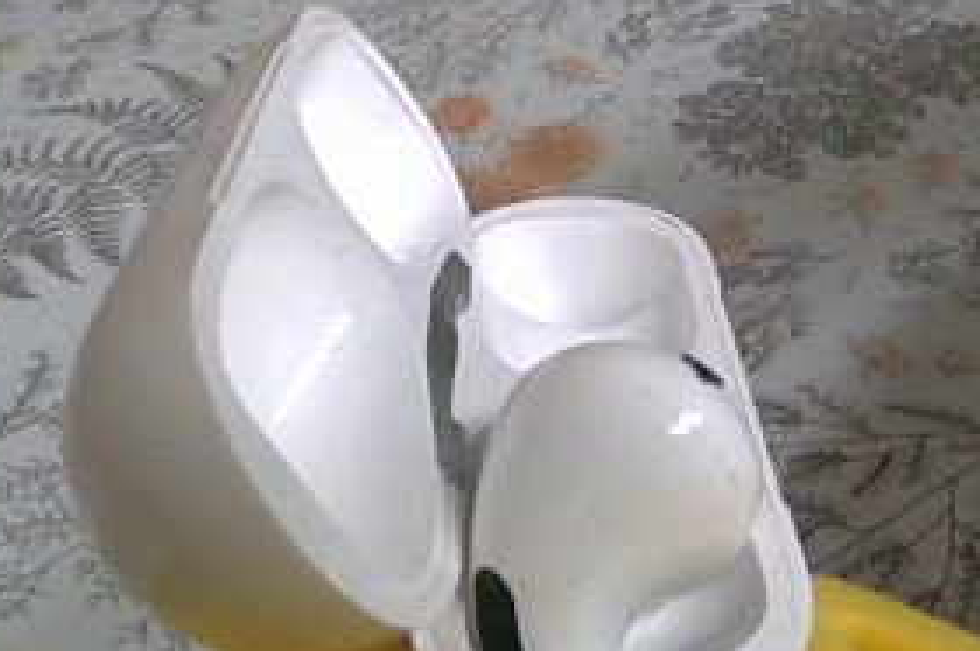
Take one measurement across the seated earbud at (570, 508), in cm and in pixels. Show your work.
True span ~ 1.4 cm
Endpoints: (476, 485), (741, 551)
Span in the image = sqrt((741 - 476)**2 + (551 - 485)**2) = 273 px
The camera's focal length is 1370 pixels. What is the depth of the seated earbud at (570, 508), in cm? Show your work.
Depth = focal length * true span / span in the image = 1370 * 1.4 / 273 = 7.0 cm
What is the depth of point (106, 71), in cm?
48.0
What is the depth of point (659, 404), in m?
0.070
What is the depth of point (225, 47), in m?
0.494
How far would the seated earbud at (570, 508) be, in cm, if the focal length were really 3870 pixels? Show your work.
Depth = focal length * true span / span in the image = 3870 * 1.4 / 273 = 19.8 cm
